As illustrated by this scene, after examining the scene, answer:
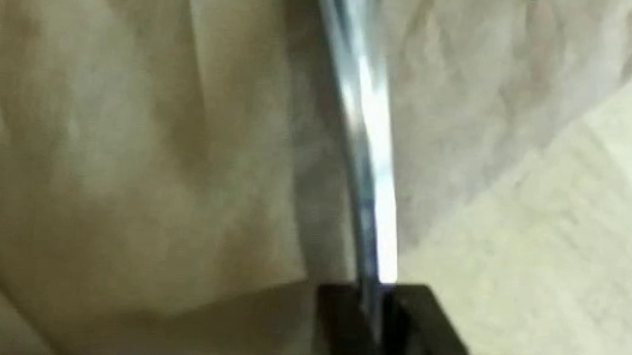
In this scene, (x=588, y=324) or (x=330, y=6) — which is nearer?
(x=330, y=6)

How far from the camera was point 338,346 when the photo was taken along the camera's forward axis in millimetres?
142

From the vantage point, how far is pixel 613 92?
0.605 feet

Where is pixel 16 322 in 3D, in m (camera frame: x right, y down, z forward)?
(-0.054, 0.026, 0.153)

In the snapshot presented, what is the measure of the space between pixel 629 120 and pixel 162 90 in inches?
3.76

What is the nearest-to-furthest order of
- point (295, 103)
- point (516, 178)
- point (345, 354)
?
point (345, 354) < point (295, 103) < point (516, 178)

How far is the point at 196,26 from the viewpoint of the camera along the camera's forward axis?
5.99 inches

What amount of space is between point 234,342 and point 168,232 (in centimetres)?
2.6

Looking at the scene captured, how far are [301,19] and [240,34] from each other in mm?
11

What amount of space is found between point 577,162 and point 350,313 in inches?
2.45

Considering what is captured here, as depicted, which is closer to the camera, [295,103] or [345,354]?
[345,354]

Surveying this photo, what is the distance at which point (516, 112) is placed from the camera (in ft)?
0.58

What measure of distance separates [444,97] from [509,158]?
19 millimetres

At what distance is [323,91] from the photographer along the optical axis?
162 mm

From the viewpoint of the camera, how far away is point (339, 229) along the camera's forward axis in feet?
0.55

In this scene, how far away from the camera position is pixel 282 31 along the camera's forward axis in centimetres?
15.7

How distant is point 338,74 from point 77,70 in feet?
0.15

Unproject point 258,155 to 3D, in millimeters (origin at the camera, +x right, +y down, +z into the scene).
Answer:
(-11, -4, 161)

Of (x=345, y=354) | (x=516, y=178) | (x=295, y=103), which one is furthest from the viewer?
(x=516, y=178)

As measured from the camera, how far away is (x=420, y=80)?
16.8 cm

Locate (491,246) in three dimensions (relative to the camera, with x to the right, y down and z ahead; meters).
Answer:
(0.035, 0.014, 0.183)

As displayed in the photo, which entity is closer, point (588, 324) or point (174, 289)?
point (174, 289)

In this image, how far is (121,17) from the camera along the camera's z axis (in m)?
0.15
